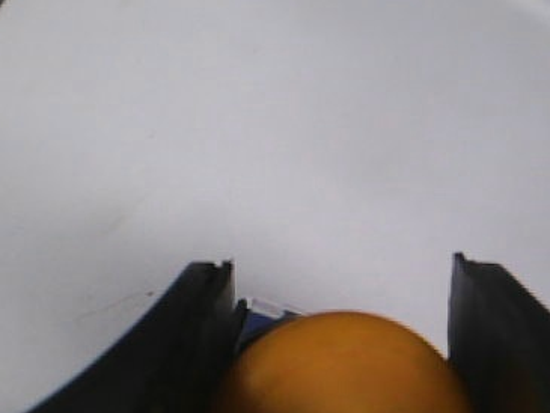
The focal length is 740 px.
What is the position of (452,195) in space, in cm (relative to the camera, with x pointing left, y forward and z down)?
(-6.2, 25.3, -0.4)

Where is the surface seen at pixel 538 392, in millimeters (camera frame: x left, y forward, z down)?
(-30, 84, 21)

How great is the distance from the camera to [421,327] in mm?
247

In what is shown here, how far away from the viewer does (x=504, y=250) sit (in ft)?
0.829

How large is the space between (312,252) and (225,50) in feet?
0.243

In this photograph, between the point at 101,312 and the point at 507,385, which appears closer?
the point at 507,385

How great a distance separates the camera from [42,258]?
0.235 m

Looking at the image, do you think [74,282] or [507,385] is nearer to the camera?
[507,385]

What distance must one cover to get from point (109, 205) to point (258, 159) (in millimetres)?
49

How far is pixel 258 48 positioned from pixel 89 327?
0.104 meters

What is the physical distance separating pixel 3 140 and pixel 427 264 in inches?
5.57

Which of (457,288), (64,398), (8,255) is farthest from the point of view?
(8,255)

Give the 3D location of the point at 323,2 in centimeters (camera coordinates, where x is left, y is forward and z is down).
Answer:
(-1.7, 25.5, -7.2)

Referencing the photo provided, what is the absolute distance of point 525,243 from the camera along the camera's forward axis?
0.254 meters

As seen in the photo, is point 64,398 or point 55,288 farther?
point 55,288

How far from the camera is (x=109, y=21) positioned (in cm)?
24.5

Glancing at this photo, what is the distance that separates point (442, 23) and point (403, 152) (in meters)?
0.051

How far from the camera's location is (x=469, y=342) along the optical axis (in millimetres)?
114

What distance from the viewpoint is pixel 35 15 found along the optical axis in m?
0.243

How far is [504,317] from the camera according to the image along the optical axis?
3.96 inches

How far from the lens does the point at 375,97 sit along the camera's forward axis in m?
0.253

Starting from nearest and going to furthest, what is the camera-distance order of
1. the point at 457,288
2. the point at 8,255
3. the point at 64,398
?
the point at 64,398 < the point at 457,288 < the point at 8,255

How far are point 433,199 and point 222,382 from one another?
0.154 metres
